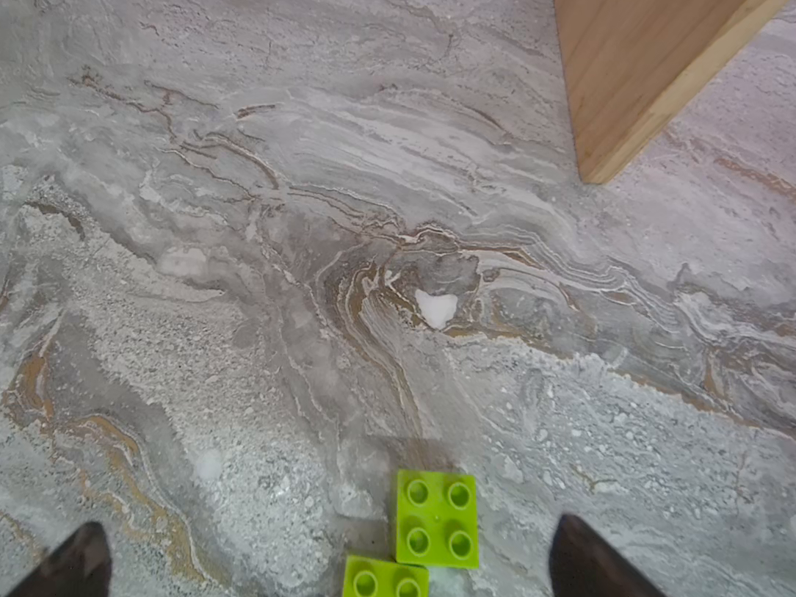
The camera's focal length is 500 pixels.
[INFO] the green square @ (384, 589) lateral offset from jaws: Right 2cm
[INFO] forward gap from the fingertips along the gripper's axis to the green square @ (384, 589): 5cm
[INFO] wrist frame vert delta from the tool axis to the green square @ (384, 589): Down 10cm
